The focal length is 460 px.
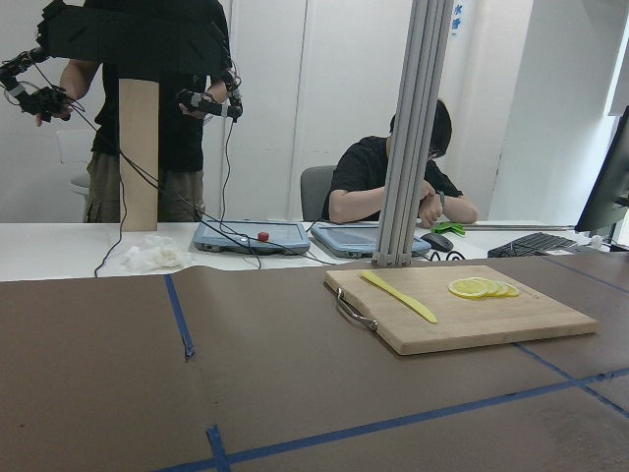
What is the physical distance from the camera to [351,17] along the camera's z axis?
103.94 inches

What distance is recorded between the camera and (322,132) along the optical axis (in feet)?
9.095

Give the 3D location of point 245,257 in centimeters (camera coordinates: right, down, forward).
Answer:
(-17.2, 4.6, 112.5)

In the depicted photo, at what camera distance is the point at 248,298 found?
0.646 m

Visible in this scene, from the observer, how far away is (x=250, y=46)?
2.475m

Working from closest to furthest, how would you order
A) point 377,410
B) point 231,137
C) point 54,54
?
point 377,410 < point 54,54 < point 231,137

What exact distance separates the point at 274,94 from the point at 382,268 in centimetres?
201.7

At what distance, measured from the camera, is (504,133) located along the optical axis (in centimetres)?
250.2

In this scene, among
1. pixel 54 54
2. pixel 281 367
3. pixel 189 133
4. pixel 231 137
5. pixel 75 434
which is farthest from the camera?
pixel 231 137

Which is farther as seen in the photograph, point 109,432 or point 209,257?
point 209,257

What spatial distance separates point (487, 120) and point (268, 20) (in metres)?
1.343

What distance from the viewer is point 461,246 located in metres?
1.434

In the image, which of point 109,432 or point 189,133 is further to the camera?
point 189,133

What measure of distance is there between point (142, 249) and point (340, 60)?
2054mm

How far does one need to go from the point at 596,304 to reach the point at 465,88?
224.6cm

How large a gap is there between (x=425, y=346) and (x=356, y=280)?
0.188 m

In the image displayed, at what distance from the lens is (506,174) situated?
100.92 inches

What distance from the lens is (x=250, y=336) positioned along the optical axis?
54.2 cm

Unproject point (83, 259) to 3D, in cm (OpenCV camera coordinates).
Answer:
(-51.2, 4.5, 100.8)

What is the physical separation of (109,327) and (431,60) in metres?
0.621

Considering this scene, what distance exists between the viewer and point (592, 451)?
0.404m

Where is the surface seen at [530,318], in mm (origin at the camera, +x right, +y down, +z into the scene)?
(299, 110, 634)

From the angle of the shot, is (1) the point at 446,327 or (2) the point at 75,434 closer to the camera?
(2) the point at 75,434
